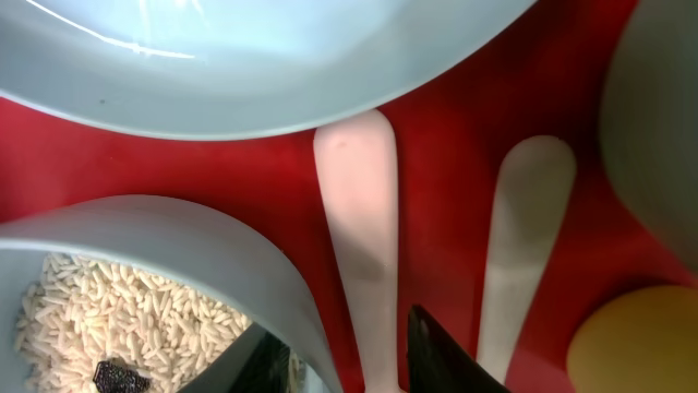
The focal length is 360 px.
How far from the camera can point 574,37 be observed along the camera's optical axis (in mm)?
91

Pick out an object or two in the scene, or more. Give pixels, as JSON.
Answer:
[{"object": "pale blue bowl", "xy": [164, 251]}]

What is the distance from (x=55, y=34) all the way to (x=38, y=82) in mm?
13

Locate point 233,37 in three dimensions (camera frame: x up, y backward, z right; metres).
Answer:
(0.039, -0.086, -0.028)

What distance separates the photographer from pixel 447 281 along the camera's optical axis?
0.122m

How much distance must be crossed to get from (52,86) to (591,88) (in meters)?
0.134

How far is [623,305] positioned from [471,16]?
0.368ft

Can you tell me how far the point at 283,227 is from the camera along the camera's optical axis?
111mm

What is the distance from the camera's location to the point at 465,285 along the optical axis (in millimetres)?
123

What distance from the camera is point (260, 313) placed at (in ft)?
0.241

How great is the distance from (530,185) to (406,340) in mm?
68

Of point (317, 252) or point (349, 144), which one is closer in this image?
point (349, 144)

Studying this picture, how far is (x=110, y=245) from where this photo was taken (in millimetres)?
72

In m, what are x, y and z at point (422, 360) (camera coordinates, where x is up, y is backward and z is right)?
(-0.035, -0.075, 0.016)

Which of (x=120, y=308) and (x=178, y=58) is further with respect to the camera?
(x=120, y=308)

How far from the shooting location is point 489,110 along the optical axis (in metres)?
0.098

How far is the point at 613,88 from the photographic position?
95mm

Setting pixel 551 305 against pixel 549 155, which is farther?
pixel 551 305
